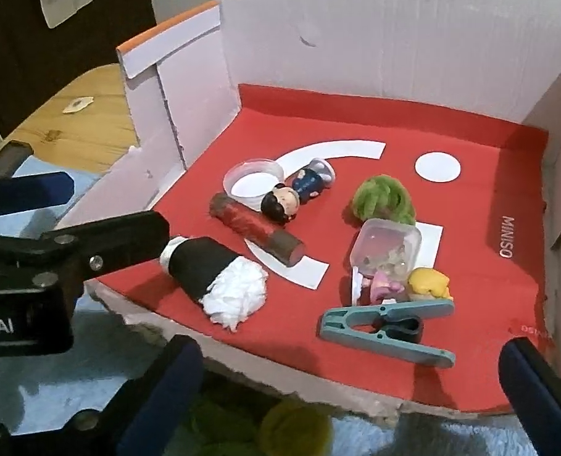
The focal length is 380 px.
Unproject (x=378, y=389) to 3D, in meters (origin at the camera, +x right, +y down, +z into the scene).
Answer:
(0.040, 0.069, 0.148)

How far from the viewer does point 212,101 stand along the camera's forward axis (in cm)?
30.1

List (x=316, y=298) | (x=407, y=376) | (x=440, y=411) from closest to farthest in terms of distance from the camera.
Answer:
(x=440, y=411)
(x=407, y=376)
(x=316, y=298)

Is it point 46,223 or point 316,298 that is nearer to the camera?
point 316,298

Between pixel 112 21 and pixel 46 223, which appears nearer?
pixel 46 223

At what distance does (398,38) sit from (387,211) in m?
0.128

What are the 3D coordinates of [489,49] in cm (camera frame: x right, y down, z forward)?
(13.2, -12.0, 20.1)

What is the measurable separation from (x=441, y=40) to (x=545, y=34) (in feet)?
0.236

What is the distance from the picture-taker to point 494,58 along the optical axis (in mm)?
204

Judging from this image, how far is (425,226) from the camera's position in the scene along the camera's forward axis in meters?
0.213

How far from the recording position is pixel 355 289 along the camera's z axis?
17.2 centimetres

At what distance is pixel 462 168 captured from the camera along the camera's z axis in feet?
0.787

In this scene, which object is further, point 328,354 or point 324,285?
point 324,285

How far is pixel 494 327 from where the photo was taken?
0.155 metres

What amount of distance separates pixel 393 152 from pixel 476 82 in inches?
3.17

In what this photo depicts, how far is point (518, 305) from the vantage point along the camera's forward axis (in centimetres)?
16.1

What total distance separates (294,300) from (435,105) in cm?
17.4

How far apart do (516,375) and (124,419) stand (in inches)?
3.89

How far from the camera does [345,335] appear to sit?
16.0cm

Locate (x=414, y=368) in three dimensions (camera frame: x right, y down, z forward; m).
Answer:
(0.057, 0.062, 0.151)

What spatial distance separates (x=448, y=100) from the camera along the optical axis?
243 millimetres

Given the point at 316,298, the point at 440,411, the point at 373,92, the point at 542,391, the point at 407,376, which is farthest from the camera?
the point at 373,92

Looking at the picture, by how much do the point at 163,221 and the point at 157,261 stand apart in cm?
8.6
